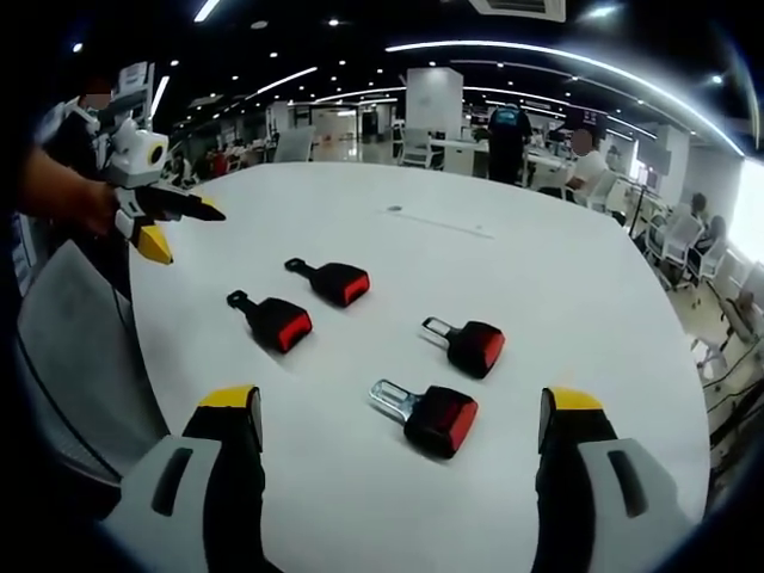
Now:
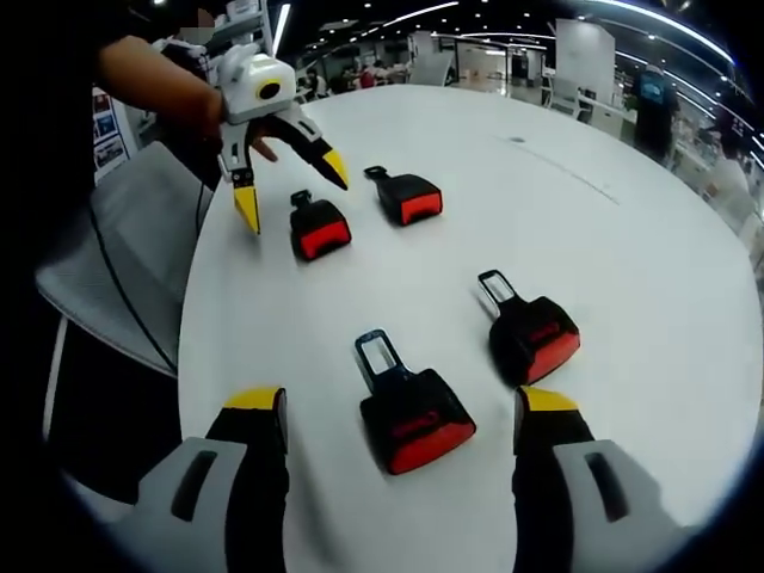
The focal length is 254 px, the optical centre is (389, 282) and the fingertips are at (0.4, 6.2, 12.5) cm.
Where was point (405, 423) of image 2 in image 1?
[443, 417]
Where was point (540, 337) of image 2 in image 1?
[482, 343]
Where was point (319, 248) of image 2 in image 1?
[291, 340]
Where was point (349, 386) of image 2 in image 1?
[375, 426]
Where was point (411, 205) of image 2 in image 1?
[350, 289]
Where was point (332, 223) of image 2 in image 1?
[298, 317]
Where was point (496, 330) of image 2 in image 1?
[453, 350]
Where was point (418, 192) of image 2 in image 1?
[351, 277]
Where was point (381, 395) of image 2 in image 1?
[416, 410]
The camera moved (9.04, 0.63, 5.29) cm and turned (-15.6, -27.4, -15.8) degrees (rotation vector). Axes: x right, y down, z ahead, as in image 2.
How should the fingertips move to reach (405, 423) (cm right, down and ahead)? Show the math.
Match in image 1: (443, 417)
Lens distortion: large, but it has little effect on this depth
With the camera's turn undone = (443, 417) rotated by (15.6, 27.4, 15.8) degrees = (542, 382)
Disparity in x = 542 - 405 = 137 px
Pixels from centre = 542 - 389 = 153 px
Depth = (focal length * move right - pixels from centre * move ahead) / disparity = (254 * 9.04 - 153 * 5.29) / 137 = (2296.16 - 809.37) / 137 = 1486.79 / 137 = 10.9 cm
Right of the camera ≈ 0.8 cm
Down from the camera ≈ 6.8 cm
Offset = (right, down, depth) - fingertips = (0.8, 6.8, 10.9) - (0.4, 6.2, 12.5) = (0.4, 0.6, -1.6) cm
Between the fingers? yes
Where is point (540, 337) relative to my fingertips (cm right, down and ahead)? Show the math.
Match in image 1: (482, 343)
Lens distortion: too large to triangulate
Depth ≈ 13.3 cm
Right of the camera ≈ 9.2 cm
Down from the camera ≈ 3.4 cm
Offset = (right, down, depth) - fingertips = (9.2, 3.4, 13.3) - (0.4, 6.2, 12.5) = (8.8, -2.8, 0.8) cm
Between the fingers? no
